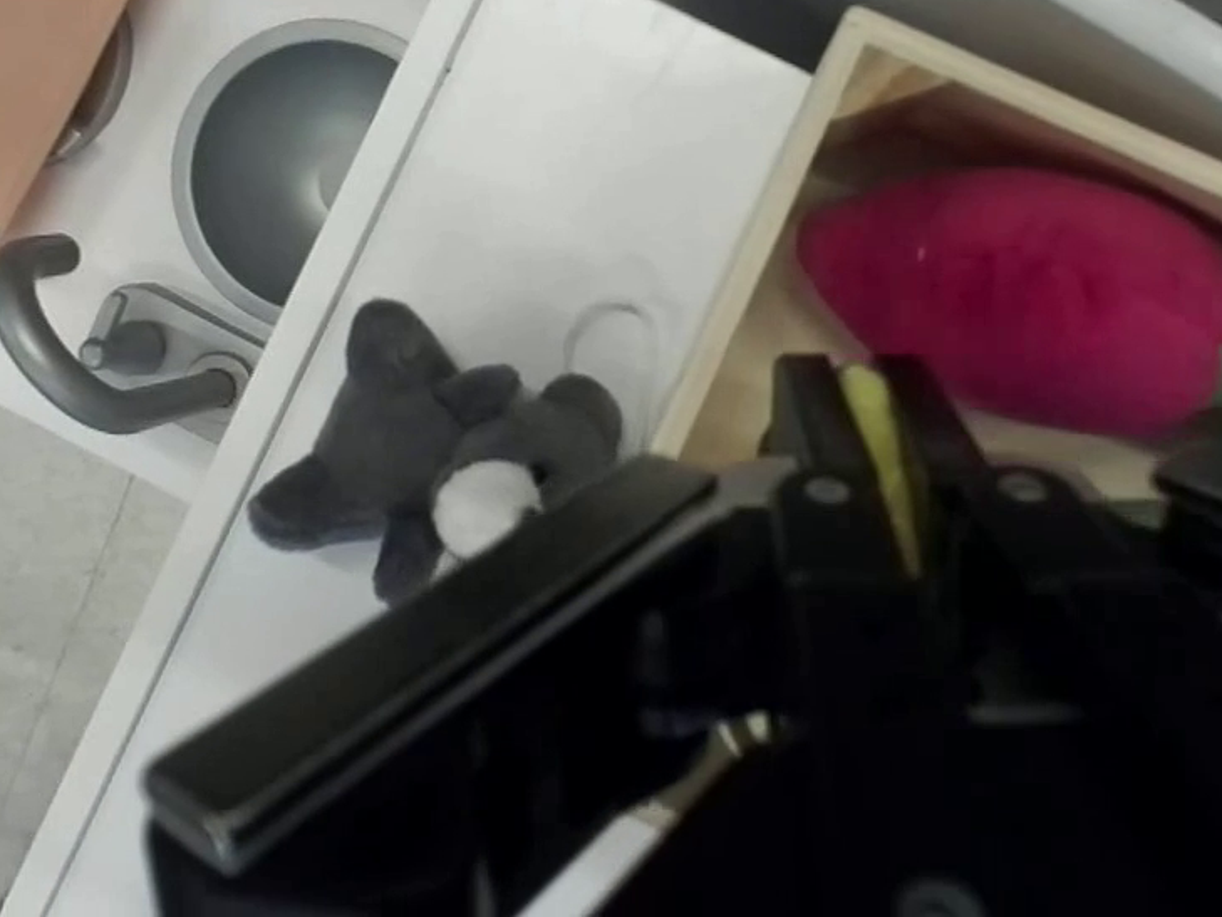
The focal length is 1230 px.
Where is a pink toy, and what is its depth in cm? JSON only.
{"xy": [1031, 277], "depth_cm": 18.4}
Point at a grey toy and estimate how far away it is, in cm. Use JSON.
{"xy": [354, 492], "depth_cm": 22.3}
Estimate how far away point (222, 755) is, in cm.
9.0
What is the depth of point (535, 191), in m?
0.250
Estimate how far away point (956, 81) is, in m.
0.185
